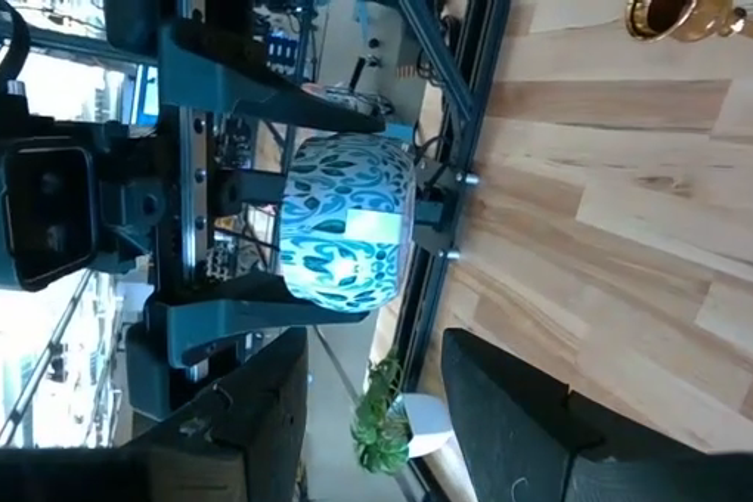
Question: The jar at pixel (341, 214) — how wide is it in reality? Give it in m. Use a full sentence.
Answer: The jar at pixel (341, 214) measures 0.040 meters across.

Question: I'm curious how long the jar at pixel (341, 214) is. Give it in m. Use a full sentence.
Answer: End to end, the jar at pixel (341, 214) spans about 0.059 meters.

